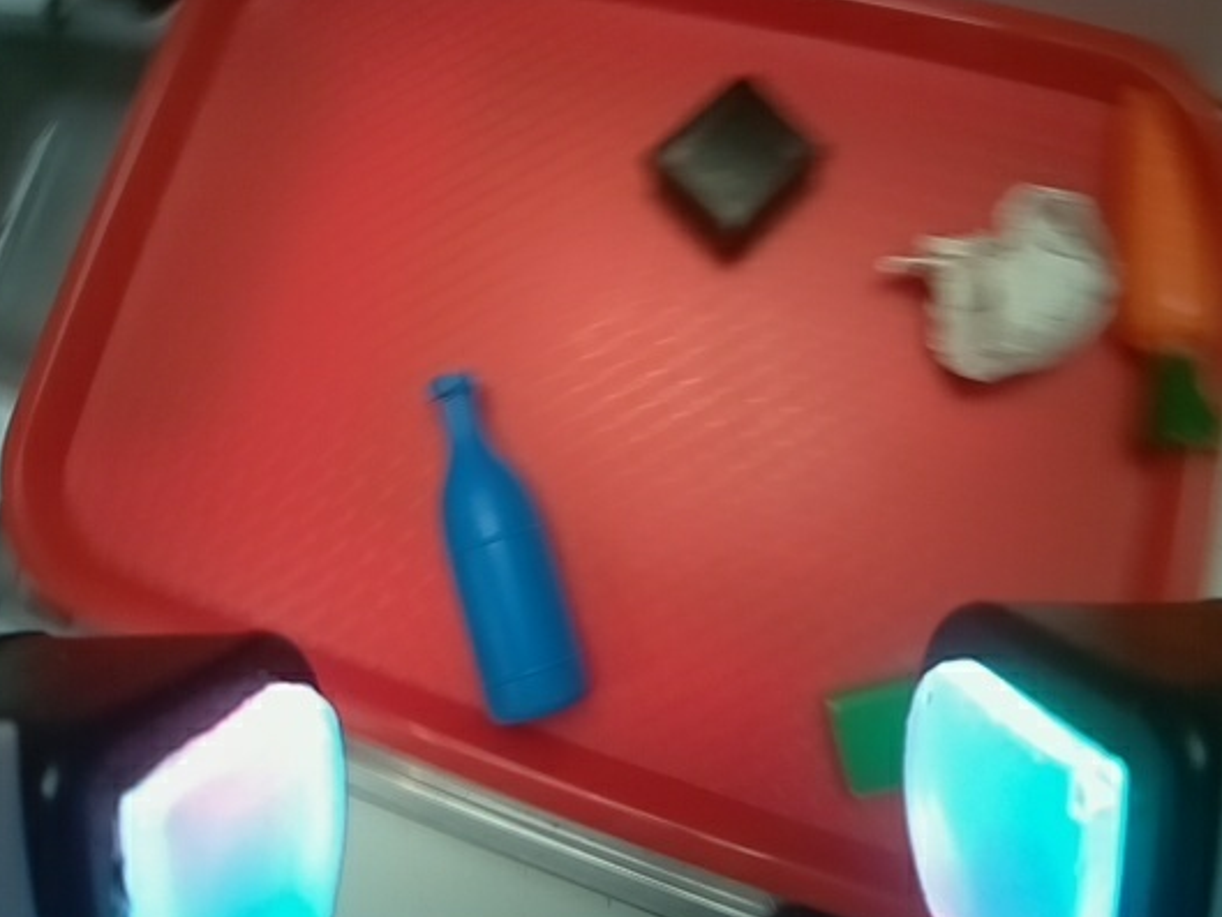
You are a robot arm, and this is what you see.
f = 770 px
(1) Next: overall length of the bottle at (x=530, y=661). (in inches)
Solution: Somewhere around 4.4 in.
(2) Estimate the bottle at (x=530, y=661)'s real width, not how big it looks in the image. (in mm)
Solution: Looks like 31 mm.
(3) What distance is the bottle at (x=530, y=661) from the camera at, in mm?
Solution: The bottle at (x=530, y=661) sits about 233 mm away.
